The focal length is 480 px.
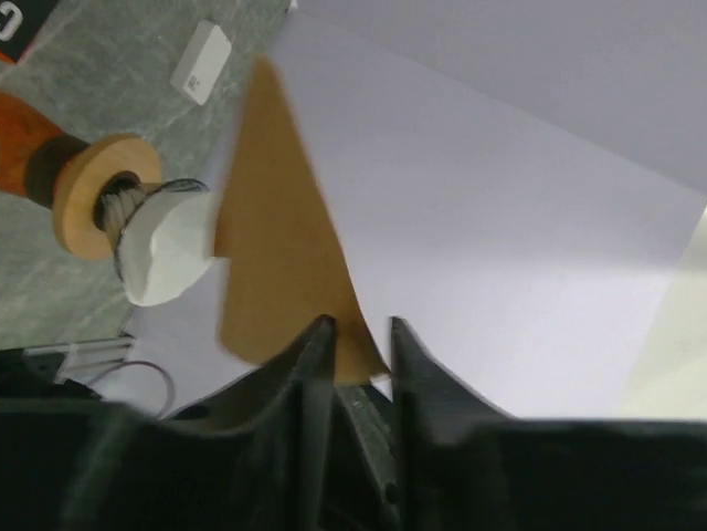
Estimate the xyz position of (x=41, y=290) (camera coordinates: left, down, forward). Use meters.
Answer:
(0.396, 0.032, 0.626)

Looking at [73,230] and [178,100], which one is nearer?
[73,230]

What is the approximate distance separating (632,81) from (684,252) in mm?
357

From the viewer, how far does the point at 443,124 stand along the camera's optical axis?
2.987ft

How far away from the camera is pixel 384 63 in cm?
93.0

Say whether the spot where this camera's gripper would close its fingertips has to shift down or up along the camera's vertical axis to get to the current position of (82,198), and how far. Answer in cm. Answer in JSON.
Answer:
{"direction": "up", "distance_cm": 7.3}

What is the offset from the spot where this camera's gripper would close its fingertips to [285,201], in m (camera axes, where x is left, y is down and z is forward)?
(0.027, -0.042, 0.027)

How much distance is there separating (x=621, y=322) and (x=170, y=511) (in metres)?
0.966

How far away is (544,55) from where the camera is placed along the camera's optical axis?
0.739 metres

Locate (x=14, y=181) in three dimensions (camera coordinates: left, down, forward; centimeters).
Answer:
(29.5, -7.3, 43.1)

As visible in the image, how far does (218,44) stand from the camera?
703 mm

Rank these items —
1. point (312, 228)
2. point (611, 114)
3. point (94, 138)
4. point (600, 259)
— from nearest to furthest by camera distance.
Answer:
point (312, 228) < point (94, 138) < point (611, 114) < point (600, 259)

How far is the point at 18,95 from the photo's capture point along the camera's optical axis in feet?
1.552

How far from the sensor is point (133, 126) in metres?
0.646

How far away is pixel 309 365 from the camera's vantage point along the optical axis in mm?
102

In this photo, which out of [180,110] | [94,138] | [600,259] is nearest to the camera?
[94,138]

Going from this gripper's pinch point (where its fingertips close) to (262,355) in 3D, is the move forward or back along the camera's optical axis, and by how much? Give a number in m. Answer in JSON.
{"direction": "forward", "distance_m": 0.038}

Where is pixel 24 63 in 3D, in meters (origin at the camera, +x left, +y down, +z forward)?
(0.308, -0.190, 0.464)

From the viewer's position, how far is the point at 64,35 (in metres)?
0.491

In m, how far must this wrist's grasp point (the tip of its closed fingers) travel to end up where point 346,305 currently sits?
0.017

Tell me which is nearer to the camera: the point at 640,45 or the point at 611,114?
the point at 640,45

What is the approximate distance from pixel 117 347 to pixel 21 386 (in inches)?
10.41

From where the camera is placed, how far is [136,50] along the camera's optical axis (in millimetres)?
590

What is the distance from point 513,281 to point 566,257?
0.110 metres

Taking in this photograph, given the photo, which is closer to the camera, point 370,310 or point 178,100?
point 178,100

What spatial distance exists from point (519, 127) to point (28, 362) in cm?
88.3

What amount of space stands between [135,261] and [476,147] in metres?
0.692
